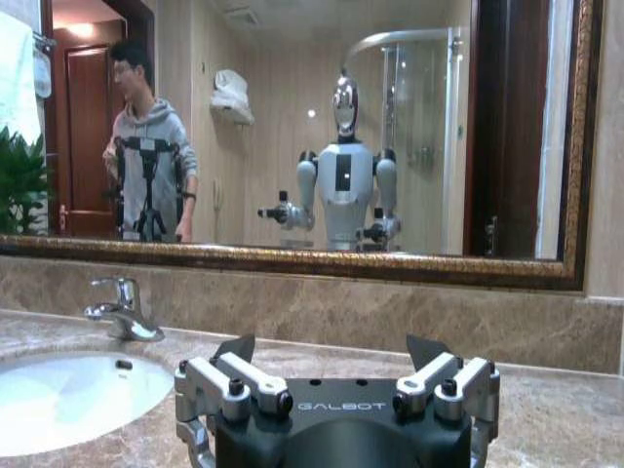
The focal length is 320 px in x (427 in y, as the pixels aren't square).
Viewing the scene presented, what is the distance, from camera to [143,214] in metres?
1.565

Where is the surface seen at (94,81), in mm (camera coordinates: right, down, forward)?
(-1360, -738, 1966)

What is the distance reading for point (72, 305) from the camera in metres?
0.907

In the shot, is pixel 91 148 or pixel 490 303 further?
pixel 91 148

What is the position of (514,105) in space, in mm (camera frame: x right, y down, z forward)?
(877, -439, 1377)

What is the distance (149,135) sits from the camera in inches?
61.20

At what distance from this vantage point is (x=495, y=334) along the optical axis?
708 millimetres

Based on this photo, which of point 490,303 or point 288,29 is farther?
point 288,29

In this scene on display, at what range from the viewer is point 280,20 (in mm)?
2549

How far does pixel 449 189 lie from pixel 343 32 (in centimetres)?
142.1

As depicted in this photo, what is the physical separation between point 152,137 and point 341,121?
923 millimetres

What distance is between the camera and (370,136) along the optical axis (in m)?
2.426

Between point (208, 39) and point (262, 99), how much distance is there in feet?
2.258

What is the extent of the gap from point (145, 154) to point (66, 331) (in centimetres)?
88.1

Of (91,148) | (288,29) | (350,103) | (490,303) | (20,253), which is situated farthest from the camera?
(288,29)

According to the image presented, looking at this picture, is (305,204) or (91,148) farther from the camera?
(91,148)

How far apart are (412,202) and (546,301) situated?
157.8cm

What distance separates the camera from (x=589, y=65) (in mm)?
648

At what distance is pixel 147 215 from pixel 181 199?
17.0 centimetres

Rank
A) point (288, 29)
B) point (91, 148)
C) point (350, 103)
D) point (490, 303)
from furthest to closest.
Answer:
point (288, 29)
point (91, 148)
point (350, 103)
point (490, 303)

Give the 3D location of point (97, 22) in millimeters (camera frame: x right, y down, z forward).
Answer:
(-1330, -1006, 1958)

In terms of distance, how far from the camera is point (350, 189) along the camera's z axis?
147.3cm

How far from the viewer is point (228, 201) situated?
2.606 meters
